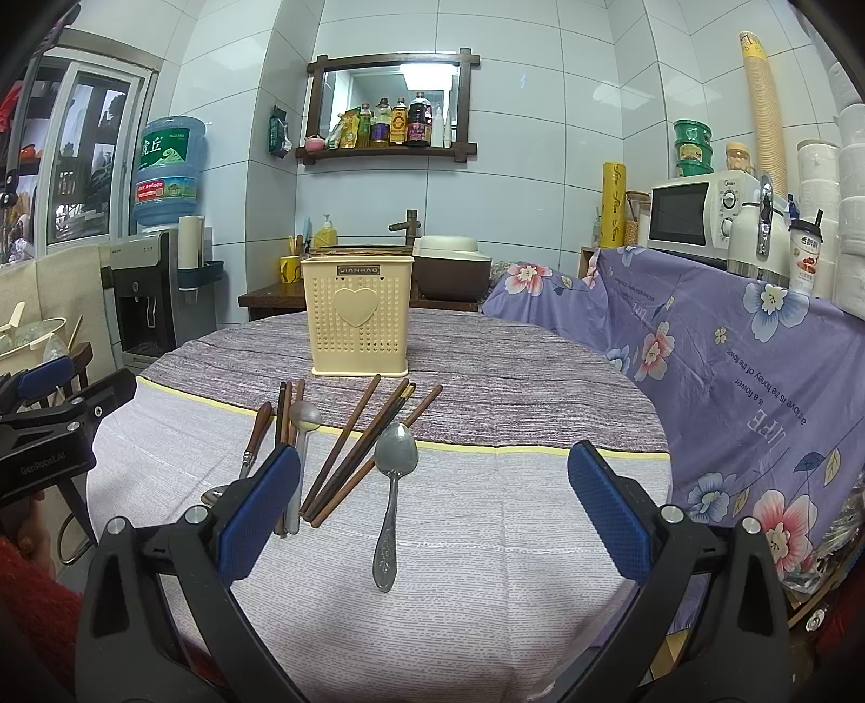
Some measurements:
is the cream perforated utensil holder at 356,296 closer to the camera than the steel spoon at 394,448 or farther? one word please Farther.
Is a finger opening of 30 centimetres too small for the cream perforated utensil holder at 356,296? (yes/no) No.
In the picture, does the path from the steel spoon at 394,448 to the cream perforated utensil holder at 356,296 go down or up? Up.
